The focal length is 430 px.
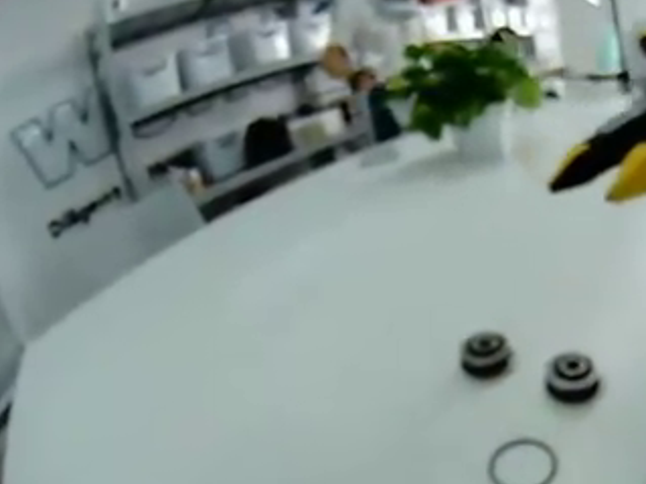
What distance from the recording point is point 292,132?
2.642 meters

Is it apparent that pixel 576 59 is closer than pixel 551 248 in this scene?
No

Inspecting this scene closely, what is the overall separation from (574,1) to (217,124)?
4.139m

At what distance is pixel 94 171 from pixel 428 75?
219.0cm

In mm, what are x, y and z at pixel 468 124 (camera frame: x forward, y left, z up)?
(897, -306, 269)

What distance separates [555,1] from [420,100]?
4.701 metres

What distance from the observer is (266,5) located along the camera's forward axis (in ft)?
8.781

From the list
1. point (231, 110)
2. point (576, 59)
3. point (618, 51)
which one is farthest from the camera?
point (576, 59)

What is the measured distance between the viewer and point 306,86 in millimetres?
3029

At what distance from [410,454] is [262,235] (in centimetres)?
67.9

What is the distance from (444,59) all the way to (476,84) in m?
0.105

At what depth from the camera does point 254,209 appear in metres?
1.181

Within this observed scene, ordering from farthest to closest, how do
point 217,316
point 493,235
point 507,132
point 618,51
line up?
point 618,51 > point 507,132 > point 217,316 > point 493,235

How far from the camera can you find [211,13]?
2.416 m

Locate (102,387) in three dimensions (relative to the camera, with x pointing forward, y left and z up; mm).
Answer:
(544, 334, -185)

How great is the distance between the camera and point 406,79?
95.1 centimetres

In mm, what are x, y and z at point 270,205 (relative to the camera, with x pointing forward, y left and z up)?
(1143, 142, 98)

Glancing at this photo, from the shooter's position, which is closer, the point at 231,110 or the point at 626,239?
the point at 626,239

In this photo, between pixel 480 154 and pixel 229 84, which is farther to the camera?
pixel 229 84

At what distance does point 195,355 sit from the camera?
523mm

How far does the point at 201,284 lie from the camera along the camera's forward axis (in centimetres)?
76.1

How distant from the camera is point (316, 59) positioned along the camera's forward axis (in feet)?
7.868

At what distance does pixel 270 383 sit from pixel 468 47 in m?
0.833
